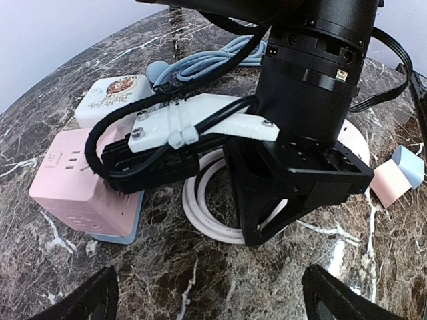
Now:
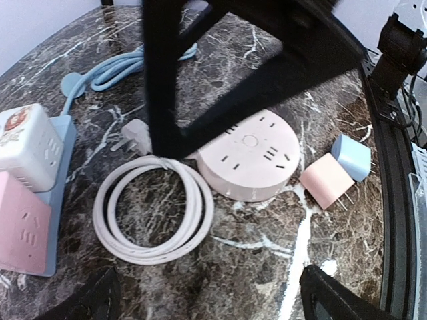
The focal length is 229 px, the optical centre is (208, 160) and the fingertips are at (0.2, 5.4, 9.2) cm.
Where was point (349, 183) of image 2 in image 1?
[407, 186]
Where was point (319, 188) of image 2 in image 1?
[383, 188]
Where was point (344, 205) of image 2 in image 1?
[401, 207]
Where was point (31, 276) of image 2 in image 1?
[104, 243]
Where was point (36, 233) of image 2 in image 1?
[130, 194]
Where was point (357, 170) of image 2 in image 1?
[413, 177]
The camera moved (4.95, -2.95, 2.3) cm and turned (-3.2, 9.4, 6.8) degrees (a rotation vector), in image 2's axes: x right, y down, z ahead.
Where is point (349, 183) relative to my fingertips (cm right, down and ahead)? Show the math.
Same point in image 1: (407, 186)
Lens distortion: too large to triangulate
Depth by eye ~ 19.4 cm
Right of the camera ~ 13.8 cm
Down from the camera ~ 2.2 cm
Offset = (right, down, depth) - fingertips = (13.8, 2.2, 19.4) - (0.2, 5.4, 9.2) = (13.6, -3.2, 10.2) cm
Between the fingers? no
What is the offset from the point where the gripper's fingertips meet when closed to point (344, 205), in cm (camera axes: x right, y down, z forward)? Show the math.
Same point in image 1: (401, 207)
Lens distortion: large, but it mostly cancels out here
Without the rotation = (401, 207) rotated by (3.2, -9.4, -6.8) degrees = (346, 171)
Disparity in y = 171 - 205 = -34 px
Pixels from centre = 171 - 160 = 11 px
Depth = (focal length * move down - pixels from centre * move ahead) / disparity = (229 * (-2.95) - 11 * 2.3) / (-34) = (-675.55 - 25.3) / (-34) = -700.85 / (-34) = 20.6 cm
Right of the camera ~ 14.2 cm
Down from the camera ~ 4.6 cm
Offset = (right, down, depth) - fingertips = (14.2, 4.6, 20.6) - (0.2, 5.4, 9.2) = (14.0, -0.8, 11.4) cm
Between the fingers? no
